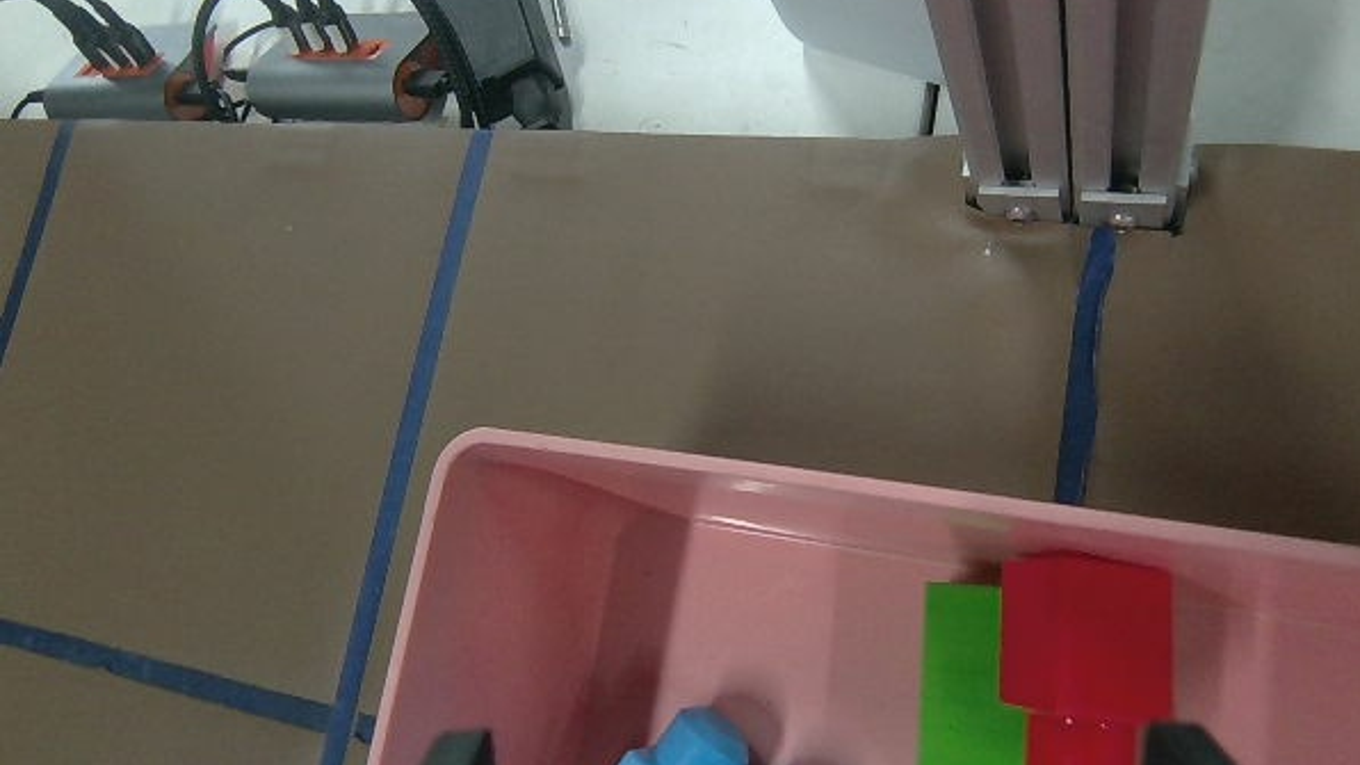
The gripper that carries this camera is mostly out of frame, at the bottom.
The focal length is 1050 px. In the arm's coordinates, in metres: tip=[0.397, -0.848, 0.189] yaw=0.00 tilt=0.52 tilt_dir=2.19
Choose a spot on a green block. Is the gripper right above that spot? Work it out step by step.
Green block: at (970, 750)
Where the gripper would land: (952, 738)
Gap right in the image ≈ 0.004 m
Gap up in the image ≈ -0.003 m
Image right, in the arm's axes = (cos(yaw), sin(yaw)) = (cos(0.00), sin(0.00)) = (1.000, 0.000)
Image up, in the arm's axes = (-sin(yaw), cos(yaw)) = (0.000, 1.000)
Move = gap right * image right + gap up * image up = 0.004 * (1.000, 0.000) + (-0.003) * (0.000, 1.000) = (0.004, -0.003) m
Goal = tip + move = (0.397, -0.848) + (0.004, -0.003) = (0.401, -0.851) m
Length of the move = sqrt(0.004^2 + (-0.003)^2) = 0.005 m
Lined up (within 0.02 m)? 0.005 < 0.02, so yes
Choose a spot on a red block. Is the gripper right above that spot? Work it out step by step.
Red block: at (1087, 619)
Where the gripper would land: (952, 738)
Gap right in the image ≈ 0.040 m
Gap up in the image ≈ 0.029 m
Image right, in the arm's axes = (cos(yaw), sin(yaw)) = (cos(0.00), sin(0.00)) = (1.000, 0.000)
Image up, in the arm's axes = (-sin(yaw), cos(yaw)) = (0.000, 1.000)
Move = gap right * image right + gap up * image up = 0.040 * (1.000, 0.000) + 0.029 * (0.000, 1.000) = (0.040, 0.029) m
Goal = tip + move = (0.397, -0.848) + (0.040, 0.029) = (0.437, -0.819) m
Length of the move = sqrt(0.040^2 + 0.029^2) = 0.049 m
Lined up (within 0.02 m)? 0.049 >= 0.02, so no
